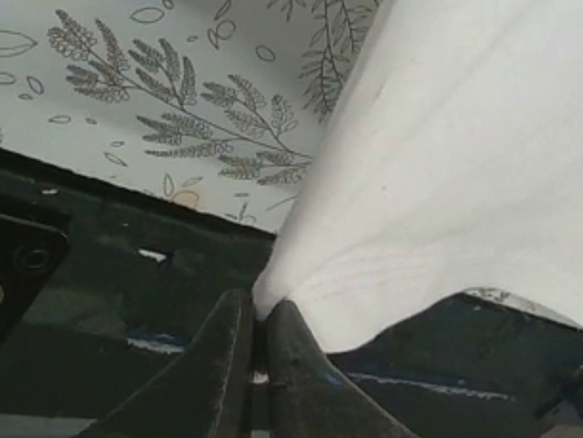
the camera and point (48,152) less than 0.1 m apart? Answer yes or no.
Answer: no
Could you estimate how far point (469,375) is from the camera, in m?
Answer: 0.458 m
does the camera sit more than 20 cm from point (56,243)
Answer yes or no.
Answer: yes
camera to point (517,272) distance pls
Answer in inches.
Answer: 11.9 in
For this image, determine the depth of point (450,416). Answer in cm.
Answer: 48.9 cm
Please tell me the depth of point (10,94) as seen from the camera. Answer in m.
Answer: 0.202 m
